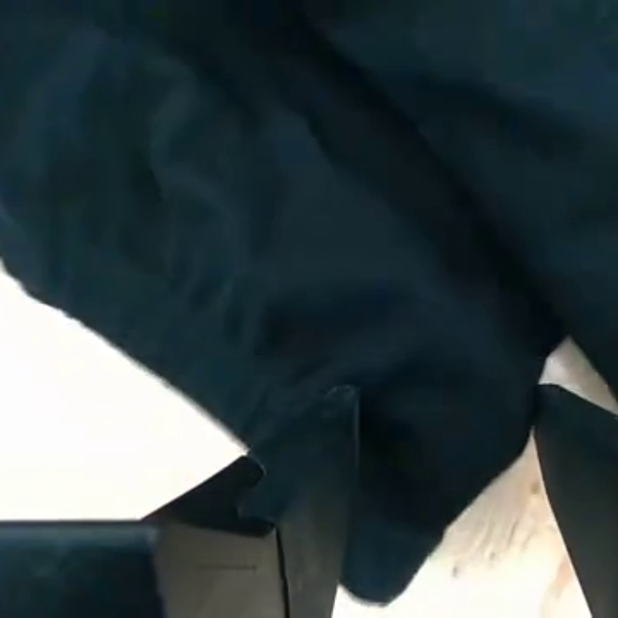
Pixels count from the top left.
Query: Is the black cloth located at (340, 194) to your left, gripper-wise? Answer yes or no.
Result: yes
Query: How far does the hand have to reach forward to get level with the black cloth located at (340, 194)?
Result: ~2.0 cm
Query: What's the vertical misalignment between the gripper heading and the black cloth located at (340, 194), seen in the wrist cam?
Result: up by 3.8 cm
